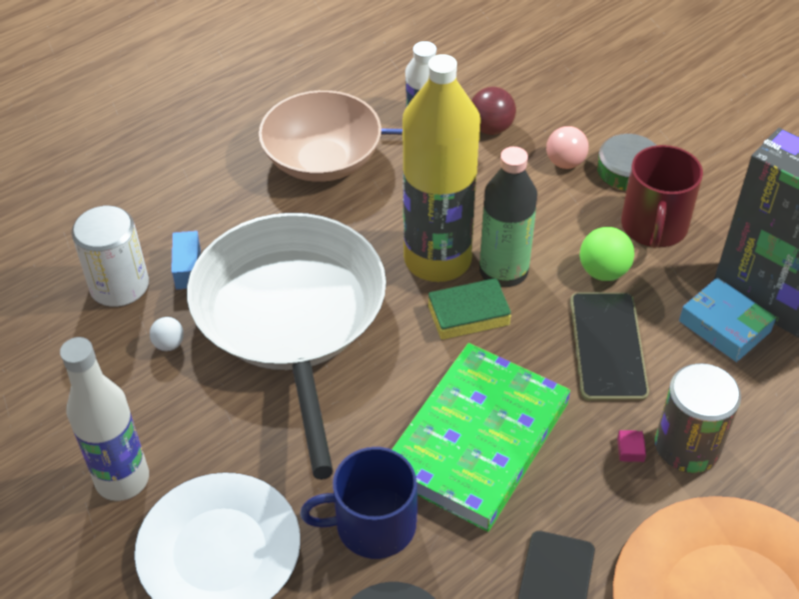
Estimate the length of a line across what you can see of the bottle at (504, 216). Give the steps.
True span ≈ 6.2 cm
Opposite edges: (482, 215), (534, 218)
Apparent span = √((534 − 482)² + (218 − 215)²) = 52 px
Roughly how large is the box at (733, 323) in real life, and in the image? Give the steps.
True span ≈ 9.1 cm
Opposite edges: (695, 296), (758, 341)
Apparent span = √((758 − 695)² + (341 − 296)²) = 77 px
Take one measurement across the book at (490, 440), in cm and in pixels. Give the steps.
True span ≈ 13.7 cm
Opposite edges: (427, 401), (529, 464)
Apparent span = √((529 − 427)² + (464 − 401)²) = 120 px
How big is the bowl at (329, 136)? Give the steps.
True span ≈ 16.3 cm
Opposite edges: (260, 136), (379, 136)
Apparent span = 379 − 260 = 119 px
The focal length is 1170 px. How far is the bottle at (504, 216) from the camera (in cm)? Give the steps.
Depth = focal length × true span / apparent span = 1170 × 6.2 / 52 = 139.5 cm
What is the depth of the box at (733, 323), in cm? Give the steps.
Depth = focal length × true span / apparent span = 1170 × 9.1 / 77 = 138.3 cm
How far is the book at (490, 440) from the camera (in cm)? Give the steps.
Depth = focal length × true span / apparent span = 1170 × 13.7 / 120 = 133.6 cm
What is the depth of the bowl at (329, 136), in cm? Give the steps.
Depth = focal length × true span / apparent span = 1170 × 16.3 / 119 = 160.3 cm
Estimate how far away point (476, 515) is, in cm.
124.2
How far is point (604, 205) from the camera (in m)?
1.564
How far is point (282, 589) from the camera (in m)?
1.208
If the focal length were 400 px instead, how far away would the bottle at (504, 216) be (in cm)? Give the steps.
Depth = focal length × true span / apparent span = 400 × 6.2 / 52 = 47.7 cm
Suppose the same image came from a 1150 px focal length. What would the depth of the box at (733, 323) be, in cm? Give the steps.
Depth = focal length × true span / apparent span = 1150 × 9.1 / 77 = 135.9 cm
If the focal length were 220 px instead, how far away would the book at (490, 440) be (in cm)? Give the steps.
Depth = focal length × true span / apparent span = 220 × 13.7 / 120 = 25.1 cm
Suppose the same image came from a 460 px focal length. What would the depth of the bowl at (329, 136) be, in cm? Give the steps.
Depth = focal length × true span / apparent span = 460 × 16.3 / 119 = 63.0 cm
